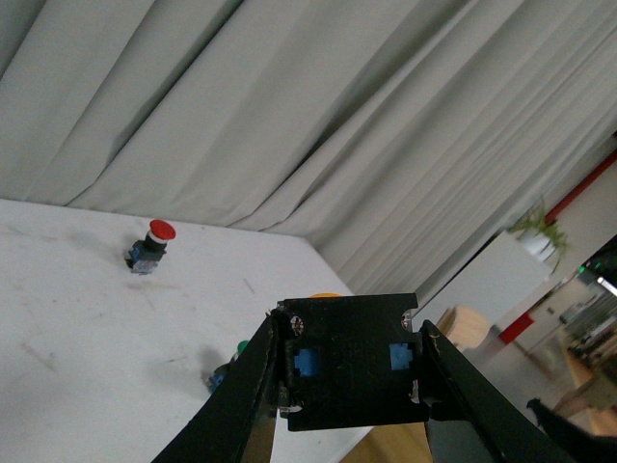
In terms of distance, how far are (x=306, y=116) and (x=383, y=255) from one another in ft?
2.53

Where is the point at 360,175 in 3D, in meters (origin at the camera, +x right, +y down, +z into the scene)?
(0.128, -0.154, 0.953)

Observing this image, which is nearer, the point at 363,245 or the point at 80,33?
the point at 80,33

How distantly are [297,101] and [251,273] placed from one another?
338 mm

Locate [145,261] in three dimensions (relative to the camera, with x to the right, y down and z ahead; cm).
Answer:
(-22.7, 3.4, 53.2)

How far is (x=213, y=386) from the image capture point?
0.47 meters

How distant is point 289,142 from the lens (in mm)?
702

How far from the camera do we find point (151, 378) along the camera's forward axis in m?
0.43

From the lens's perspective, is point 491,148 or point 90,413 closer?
point 90,413

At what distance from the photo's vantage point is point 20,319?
37.5 cm

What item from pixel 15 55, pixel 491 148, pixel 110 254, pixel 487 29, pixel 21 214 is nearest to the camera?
pixel 15 55

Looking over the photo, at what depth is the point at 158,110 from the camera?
48.5 cm

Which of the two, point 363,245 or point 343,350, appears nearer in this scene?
point 343,350

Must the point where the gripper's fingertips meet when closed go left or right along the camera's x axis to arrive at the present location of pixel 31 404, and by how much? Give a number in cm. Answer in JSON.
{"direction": "left", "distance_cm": 24.6}

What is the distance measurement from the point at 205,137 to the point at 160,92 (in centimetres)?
10.5

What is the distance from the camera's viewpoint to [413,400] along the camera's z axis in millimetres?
88

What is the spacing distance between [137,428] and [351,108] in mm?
630

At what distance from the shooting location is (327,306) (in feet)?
0.30

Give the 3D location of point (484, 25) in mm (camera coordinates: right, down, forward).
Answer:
(336, -404, 727)

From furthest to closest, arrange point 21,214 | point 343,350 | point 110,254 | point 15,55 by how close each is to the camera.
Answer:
point 110,254 → point 21,214 → point 15,55 → point 343,350

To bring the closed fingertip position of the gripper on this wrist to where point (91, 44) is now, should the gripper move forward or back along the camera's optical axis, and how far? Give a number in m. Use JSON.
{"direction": "forward", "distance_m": 0.269}

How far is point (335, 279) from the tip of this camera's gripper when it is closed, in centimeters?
96.9

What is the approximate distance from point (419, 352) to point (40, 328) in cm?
42.1

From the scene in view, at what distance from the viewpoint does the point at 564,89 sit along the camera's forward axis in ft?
3.92

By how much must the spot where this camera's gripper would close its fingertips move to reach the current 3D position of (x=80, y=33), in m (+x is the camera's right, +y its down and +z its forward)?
(-0.223, -0.213, 0.256)

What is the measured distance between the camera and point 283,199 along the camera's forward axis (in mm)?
832

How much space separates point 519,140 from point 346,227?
0.70m
